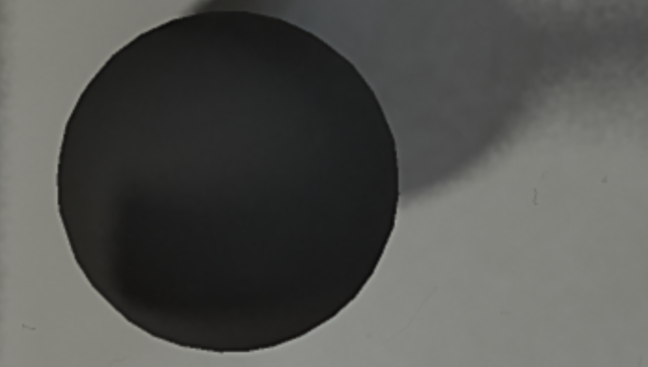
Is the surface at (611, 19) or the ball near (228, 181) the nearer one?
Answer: It looks like the ball near (228, 181) is nearer.
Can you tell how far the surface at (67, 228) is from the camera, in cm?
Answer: 15.5 cm, roughly.
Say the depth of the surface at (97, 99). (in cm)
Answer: It's 15.1 cm away.
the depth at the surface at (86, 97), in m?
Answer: It's about 0.155 m away.
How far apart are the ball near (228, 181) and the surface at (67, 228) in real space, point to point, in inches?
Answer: I'd say 1.3 in.
